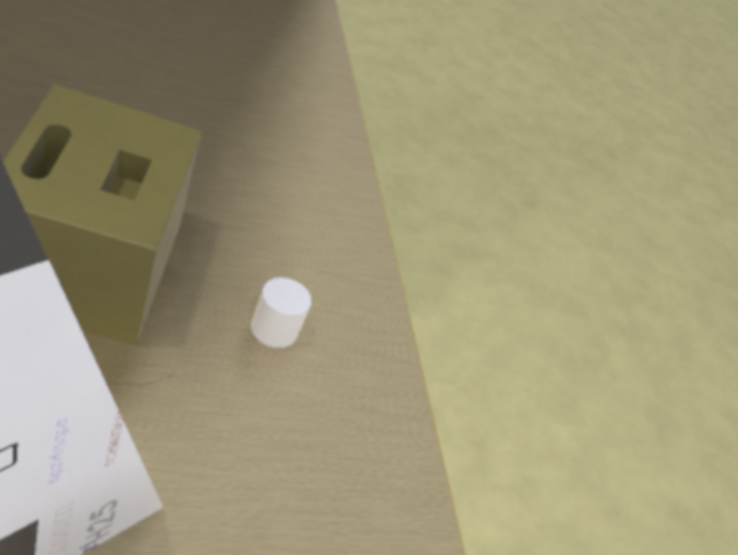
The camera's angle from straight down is 49 degrees.
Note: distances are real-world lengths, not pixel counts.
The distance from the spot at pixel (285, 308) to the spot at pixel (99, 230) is 7.0 centimeters.
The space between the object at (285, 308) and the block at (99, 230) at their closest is 3.6 centimeters.
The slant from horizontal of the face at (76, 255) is 90 degrees.
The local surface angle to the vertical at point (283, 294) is 90 degrees.
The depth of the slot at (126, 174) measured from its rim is 1.1 centimeters.
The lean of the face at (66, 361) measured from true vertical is 0 degrees.
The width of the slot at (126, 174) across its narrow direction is 1.1 centimeters.
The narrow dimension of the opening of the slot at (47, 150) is 0.8 centimeters.
